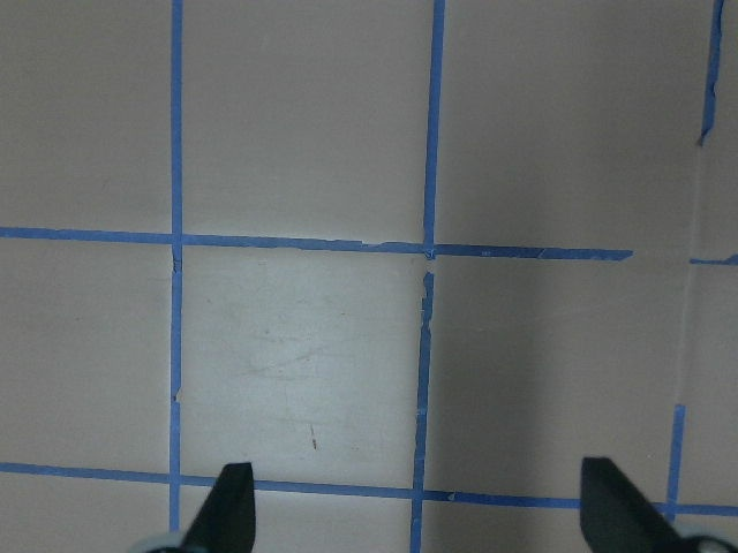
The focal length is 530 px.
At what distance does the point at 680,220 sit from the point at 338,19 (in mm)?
360

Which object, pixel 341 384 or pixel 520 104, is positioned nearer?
pixel 520 104

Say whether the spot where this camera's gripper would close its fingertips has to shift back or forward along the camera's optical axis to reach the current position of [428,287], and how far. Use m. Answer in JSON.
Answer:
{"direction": "forward", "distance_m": 0.341}

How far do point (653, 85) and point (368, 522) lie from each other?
486mm

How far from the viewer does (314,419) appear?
51.9 cm

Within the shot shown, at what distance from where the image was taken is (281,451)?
0.524 meters

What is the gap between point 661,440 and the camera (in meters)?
0.504

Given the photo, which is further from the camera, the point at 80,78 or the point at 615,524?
the point at 80,78

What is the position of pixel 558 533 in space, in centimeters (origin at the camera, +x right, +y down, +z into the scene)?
(18.1, 24.8, 51.8)

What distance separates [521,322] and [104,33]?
47.2cm

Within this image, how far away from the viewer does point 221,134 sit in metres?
0.498

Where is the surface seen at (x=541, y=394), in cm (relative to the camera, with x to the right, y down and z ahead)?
(16.0, 11.0, 50.6)

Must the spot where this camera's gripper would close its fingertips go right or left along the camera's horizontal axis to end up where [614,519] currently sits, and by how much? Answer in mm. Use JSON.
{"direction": "right", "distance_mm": 44}

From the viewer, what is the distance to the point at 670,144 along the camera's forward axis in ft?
1.571

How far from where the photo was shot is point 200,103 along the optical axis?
1.628 feet

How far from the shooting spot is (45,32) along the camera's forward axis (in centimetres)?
49.7

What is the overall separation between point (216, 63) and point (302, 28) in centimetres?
8.6

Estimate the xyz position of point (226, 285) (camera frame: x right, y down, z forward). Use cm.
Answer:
(-13.9, 0.6, 51.1)

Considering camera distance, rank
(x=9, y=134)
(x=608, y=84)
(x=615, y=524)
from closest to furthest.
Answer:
(x=615, y=524), (x=608, y=84), (x=9, y=134)

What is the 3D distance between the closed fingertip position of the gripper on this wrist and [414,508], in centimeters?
39.9

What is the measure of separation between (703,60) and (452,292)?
0.301 meters

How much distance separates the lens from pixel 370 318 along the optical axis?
0.507 m

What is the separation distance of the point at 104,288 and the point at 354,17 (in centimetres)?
34.7

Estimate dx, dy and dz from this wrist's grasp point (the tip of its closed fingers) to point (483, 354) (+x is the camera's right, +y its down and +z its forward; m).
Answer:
(0.093, 0.014, 0.345)

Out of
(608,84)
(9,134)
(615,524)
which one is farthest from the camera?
(9,134)

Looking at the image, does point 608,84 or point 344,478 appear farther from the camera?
point 344,478

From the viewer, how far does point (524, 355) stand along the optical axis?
503 millimetres
